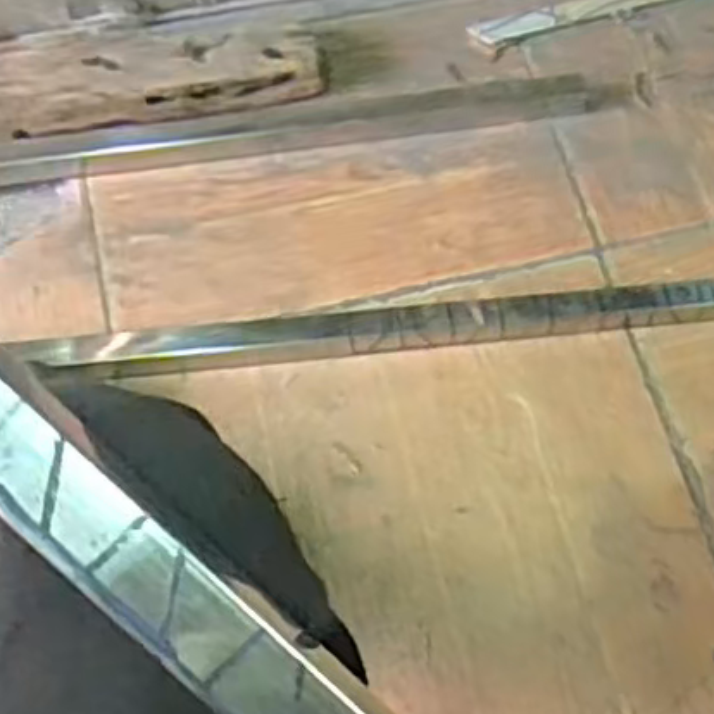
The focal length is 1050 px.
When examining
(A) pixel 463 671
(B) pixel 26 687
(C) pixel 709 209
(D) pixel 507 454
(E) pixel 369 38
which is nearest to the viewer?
(B) pixel 26 687

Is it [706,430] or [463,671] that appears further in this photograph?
[706,430]

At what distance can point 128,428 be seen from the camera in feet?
0.955

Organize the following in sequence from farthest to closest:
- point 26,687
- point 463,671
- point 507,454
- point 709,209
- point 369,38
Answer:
point 369,38, point 709,209, point 507,454, point 463,671, point 26,687

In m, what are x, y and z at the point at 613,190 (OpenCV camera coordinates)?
(0.220, -0.142, 0.905)

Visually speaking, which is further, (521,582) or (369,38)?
(369,38)

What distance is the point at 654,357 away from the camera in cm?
82.2

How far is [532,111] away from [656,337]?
24.2cm

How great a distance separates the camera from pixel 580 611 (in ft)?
2.378

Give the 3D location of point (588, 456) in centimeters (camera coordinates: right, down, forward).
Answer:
(17.6, 7.5, 78.1)

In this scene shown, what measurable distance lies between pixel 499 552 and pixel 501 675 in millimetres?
90

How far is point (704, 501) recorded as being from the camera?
0.761 metres

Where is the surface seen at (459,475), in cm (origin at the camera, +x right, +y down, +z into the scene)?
(7.7, 8.9, 77.9)

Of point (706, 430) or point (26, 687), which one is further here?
point (706, 430)

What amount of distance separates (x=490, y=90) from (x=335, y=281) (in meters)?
0.227

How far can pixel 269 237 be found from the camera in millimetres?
900

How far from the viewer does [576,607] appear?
726 millimetres

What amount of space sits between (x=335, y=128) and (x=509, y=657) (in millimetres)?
487

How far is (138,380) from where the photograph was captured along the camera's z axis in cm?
82.5

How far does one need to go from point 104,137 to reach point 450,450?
0.405 m

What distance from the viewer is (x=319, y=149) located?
0.943 metres

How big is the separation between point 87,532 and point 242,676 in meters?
0.051

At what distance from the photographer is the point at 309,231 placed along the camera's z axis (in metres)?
0.900
